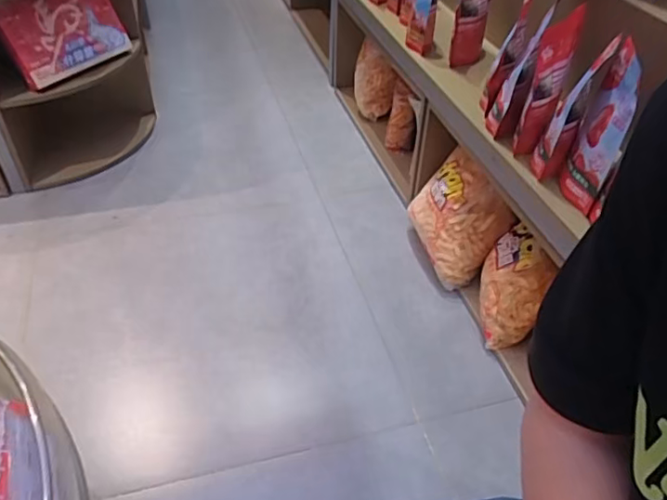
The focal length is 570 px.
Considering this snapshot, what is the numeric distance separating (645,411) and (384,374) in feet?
3.263

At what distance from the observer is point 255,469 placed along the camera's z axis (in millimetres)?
1117

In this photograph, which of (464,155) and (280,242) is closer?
(464,155)

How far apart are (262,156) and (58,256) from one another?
66.0 centimetres

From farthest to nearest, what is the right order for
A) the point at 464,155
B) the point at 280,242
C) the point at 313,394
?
the point at 280,242 > the point at 464,155 > the point at 313,394

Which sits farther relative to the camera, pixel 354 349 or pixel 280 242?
pixel 280 242

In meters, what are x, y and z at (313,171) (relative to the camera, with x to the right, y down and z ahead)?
(-0.061, -0.240, 1.754)

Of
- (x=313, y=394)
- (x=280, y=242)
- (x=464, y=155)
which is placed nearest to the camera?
(x=313, y=394)

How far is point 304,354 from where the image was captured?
1.309 meters

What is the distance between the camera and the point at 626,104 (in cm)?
82.7

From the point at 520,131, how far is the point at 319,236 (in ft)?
2.215

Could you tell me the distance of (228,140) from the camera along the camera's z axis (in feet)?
6.153

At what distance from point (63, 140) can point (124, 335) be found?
705mm

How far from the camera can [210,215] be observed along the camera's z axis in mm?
1644

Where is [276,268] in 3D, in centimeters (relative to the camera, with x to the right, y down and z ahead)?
(-14.9, 4.7, 149.2)

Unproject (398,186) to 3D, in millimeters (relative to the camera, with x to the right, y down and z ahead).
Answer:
(187, -182, 1636)

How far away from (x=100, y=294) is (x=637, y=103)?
1200 mm

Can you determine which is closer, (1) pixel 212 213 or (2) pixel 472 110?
(2) pixel 472 110

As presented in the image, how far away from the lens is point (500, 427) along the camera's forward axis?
3.801 ft

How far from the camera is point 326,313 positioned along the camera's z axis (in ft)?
4.574

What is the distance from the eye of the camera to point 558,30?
942mm

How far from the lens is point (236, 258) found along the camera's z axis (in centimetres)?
149.9

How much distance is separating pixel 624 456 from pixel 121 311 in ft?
4.031
